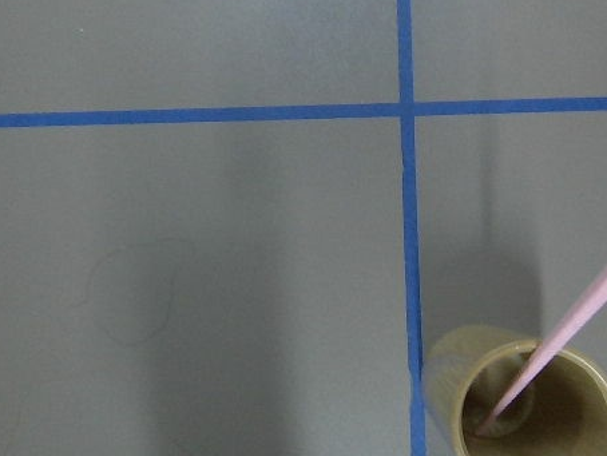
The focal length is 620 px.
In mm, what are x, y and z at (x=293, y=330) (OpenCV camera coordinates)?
(-7, 71, 430)

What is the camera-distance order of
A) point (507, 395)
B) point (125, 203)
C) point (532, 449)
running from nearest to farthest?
1. point (507, 395)
2. point (532, 449)
3. point (125, 203)

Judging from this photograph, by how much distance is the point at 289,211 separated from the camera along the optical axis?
1.433ft

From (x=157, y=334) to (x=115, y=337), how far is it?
29 millimetres

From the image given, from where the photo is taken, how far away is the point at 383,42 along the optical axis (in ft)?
1.446

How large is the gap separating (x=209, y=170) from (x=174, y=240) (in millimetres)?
55

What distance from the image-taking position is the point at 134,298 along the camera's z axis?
440mm

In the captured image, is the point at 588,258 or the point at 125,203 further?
the point at 125,203

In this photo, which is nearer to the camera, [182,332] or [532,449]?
[532,449]

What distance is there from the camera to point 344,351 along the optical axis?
1.398 ft

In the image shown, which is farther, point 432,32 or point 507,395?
point 432,32

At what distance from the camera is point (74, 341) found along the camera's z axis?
44.1 centimetres

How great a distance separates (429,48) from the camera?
0.438m

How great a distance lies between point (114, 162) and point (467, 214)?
25.4 centimetres

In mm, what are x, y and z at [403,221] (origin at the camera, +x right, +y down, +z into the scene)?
(70, -5, 430)

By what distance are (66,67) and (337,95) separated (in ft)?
0.657

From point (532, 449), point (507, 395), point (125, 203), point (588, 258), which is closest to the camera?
point (507, 395)

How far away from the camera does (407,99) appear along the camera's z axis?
43.6 cm

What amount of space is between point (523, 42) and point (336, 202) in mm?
177

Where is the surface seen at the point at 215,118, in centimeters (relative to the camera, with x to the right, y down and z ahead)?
(-6.3, -7.9, 44.6)

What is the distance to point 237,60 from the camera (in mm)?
448

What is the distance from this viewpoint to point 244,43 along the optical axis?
449mm

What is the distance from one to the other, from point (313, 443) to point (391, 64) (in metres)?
0.269
